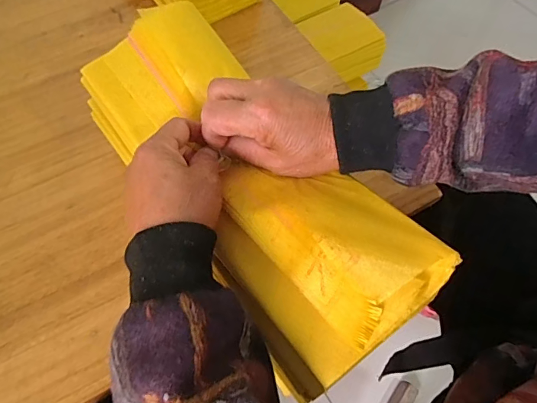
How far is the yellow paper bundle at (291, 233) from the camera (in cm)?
31.2
